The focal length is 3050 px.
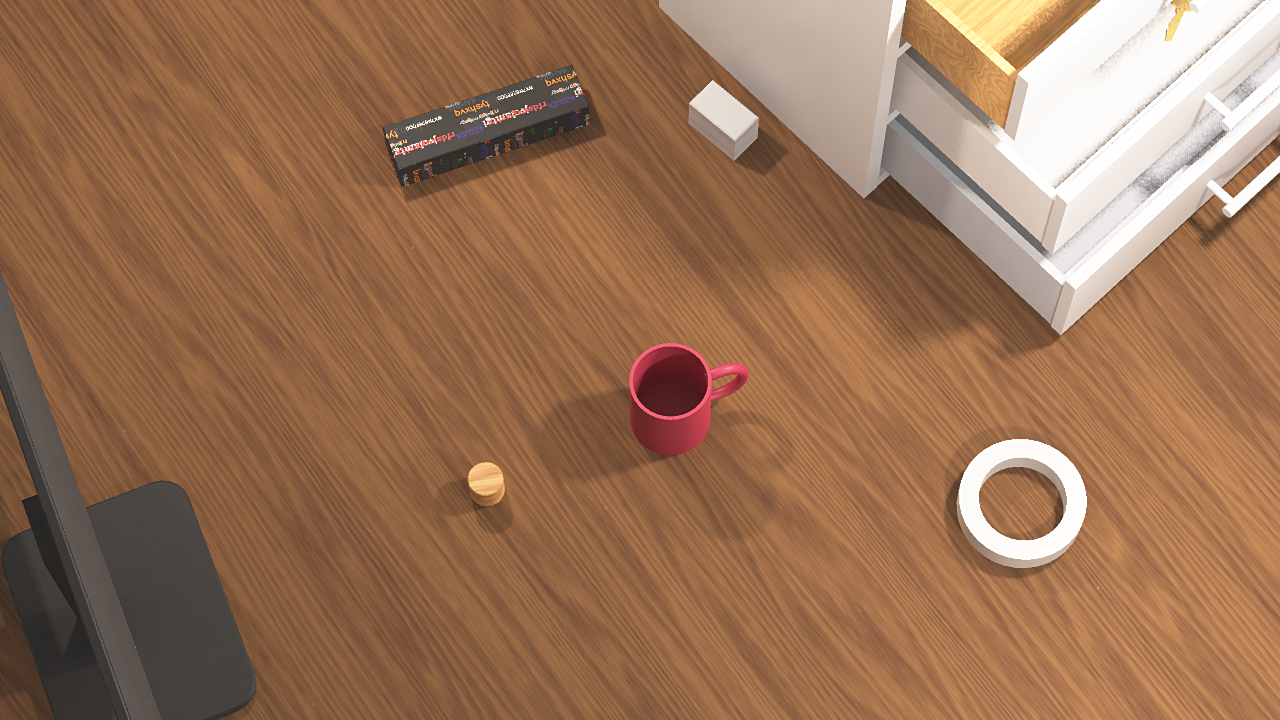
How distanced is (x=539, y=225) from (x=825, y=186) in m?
0.26

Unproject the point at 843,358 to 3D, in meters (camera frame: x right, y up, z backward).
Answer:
(0.180, 0.001, -2.699)

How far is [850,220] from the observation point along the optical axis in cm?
274.9

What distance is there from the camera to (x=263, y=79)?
2805 millimetres

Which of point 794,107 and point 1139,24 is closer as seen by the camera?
point 1139,24

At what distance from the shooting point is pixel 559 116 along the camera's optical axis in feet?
9.02

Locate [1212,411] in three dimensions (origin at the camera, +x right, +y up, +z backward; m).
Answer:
(0.503, -0.045, -2.679)

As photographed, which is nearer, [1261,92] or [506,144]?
[1261,92]

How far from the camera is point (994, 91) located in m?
2.45

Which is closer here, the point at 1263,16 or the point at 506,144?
the point at 1263,16

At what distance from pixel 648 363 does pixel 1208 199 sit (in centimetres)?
53.4

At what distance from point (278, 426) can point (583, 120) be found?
0.40 metres

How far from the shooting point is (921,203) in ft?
8.97

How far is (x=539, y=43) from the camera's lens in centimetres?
281.7

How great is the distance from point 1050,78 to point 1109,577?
46.5cm

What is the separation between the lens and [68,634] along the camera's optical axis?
2.60 metres

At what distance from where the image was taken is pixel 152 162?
2.77m
